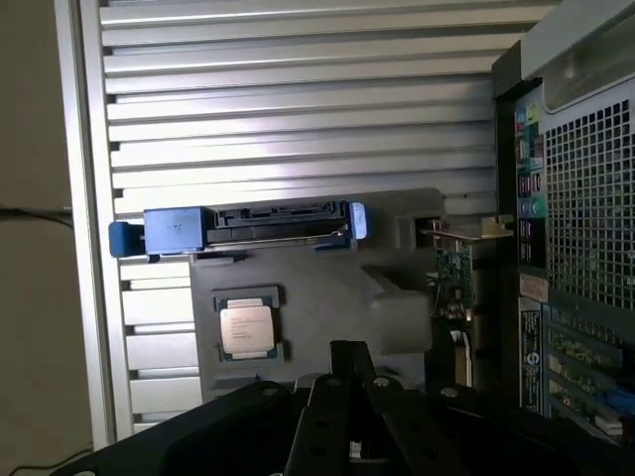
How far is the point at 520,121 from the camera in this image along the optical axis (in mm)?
298

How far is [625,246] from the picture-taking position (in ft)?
0.671

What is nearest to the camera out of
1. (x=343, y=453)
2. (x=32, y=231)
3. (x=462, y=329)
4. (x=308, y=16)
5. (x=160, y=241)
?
(x=343, y=453)

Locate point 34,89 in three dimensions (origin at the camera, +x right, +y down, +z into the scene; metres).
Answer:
(-0.837, -0.453, 1.143)

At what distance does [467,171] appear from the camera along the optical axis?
1.083 ft

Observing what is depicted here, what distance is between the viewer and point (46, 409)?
117.6 cm

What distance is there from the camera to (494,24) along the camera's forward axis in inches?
12.64

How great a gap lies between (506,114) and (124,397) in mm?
395

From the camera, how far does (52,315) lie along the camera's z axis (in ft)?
3.819

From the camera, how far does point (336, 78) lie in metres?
0.325

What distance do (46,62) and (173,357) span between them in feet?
4.010

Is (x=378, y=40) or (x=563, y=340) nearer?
(x=563, y=340)

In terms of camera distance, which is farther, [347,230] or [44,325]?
[44,325]

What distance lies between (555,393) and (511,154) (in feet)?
0.614

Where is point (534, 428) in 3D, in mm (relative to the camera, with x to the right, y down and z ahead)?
(50, 43, 88)

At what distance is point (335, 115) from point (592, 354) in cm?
25.0

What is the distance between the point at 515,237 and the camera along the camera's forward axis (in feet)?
1.025
